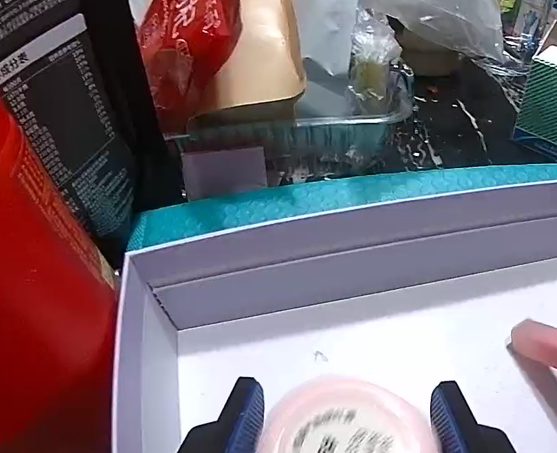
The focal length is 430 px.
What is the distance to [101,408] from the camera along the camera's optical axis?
0.127 meters

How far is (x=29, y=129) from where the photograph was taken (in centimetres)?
16.3

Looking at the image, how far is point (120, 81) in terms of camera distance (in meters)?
0.192

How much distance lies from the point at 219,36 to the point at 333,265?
11.4cm

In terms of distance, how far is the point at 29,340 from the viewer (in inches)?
3.96

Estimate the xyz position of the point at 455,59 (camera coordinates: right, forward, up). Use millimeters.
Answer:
(148, 328, 151)

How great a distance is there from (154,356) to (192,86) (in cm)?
13.3

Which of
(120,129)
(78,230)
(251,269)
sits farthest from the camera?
(120,129)

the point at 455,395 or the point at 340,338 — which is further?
the point at 340,338

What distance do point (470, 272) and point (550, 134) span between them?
147 mm

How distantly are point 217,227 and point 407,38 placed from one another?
225 mm

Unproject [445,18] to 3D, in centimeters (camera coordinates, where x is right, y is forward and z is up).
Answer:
(9.4, 21.9, 12.8)

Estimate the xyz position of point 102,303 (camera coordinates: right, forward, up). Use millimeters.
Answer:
(-60, 133, -24)

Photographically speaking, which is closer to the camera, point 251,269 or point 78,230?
point 78,230

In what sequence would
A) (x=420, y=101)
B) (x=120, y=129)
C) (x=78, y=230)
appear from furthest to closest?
(x=420, y=101) > (x=120, y=129) > (x=78, y=230)

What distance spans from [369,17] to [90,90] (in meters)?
0.155

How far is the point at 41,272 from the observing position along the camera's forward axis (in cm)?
10.6

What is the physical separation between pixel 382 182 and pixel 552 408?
5.73 inches

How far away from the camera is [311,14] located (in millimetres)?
222

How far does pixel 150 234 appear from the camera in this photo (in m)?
0.238

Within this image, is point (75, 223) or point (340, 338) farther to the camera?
point (340, 338)

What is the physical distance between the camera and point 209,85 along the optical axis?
20.7cm

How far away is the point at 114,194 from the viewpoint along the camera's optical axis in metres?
0.212
